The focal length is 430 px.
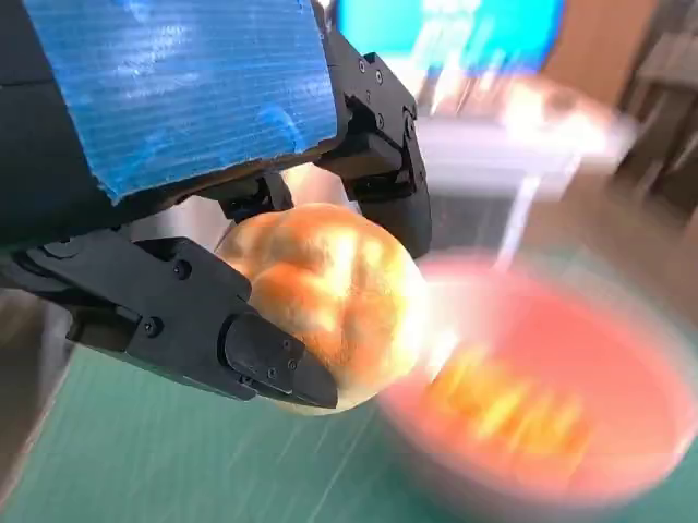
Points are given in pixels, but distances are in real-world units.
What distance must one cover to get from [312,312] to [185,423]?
27.4 centimetres

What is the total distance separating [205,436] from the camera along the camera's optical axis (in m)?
0.325

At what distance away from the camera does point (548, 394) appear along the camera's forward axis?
32.4 cm

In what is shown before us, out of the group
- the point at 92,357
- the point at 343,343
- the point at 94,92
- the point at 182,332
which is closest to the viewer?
the point at 94,92

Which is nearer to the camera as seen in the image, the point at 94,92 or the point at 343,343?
the point at 94,92

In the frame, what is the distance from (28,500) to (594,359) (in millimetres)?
405

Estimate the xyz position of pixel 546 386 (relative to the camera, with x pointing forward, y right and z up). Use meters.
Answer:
(0.332, 0.156, -0.095)

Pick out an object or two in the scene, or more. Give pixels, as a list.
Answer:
- bowl (611,328)
- roll (328,300)

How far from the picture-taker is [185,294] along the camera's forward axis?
83 millimetres

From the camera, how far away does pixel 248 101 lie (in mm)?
66

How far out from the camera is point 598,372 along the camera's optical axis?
0.319 metres

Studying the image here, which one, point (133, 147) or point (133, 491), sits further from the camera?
point (133, 491)

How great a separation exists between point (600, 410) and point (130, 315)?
324mm

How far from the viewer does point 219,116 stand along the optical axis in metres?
0.063

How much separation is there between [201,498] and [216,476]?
0.69 inches

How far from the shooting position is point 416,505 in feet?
0.953

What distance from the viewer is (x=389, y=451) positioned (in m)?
0.328

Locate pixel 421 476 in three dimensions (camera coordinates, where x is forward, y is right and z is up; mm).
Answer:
(311, 54, -155)
